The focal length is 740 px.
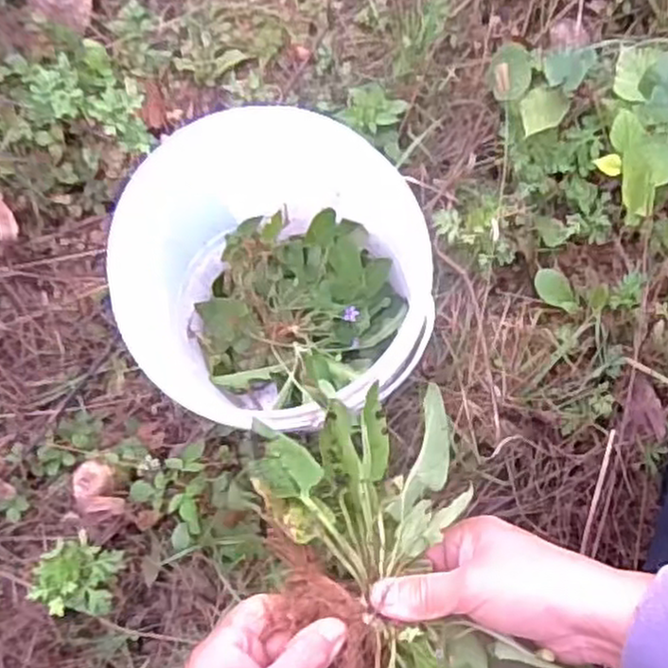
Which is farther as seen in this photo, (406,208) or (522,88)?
(522,88)

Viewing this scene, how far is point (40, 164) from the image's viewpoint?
1.056m

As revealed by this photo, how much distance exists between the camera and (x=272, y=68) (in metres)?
1.056

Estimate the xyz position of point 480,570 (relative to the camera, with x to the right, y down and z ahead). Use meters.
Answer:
(0.074, 0.120, 0.354)

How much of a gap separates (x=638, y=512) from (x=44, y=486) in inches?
26.48

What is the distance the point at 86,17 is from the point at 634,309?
0.833 metres

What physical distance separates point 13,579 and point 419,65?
0.760m

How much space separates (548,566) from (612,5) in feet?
2.517

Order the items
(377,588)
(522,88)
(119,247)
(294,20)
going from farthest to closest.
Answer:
(294,20) → (522,88) → (119,247) → (377,588)

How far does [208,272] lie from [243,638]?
0.537 meters

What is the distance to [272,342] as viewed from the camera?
845 mm

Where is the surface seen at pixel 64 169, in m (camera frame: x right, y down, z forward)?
(-0.328, -0.190, 1.061)

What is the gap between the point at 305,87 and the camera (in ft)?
3.407

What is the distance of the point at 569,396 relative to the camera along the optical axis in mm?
761

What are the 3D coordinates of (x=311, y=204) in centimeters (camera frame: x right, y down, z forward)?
(-1.6, -12.5, 83.1)

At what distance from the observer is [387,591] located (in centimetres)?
37.3

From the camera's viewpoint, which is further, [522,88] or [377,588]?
[522,88]

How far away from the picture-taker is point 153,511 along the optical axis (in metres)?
0.838

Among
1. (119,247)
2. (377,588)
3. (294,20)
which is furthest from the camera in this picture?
(294,20)

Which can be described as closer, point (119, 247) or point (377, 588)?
point (377, 588)

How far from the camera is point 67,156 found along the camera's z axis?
106.3 cm

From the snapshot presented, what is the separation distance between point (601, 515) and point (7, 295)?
2.484 ft

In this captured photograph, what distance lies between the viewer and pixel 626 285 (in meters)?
0.815
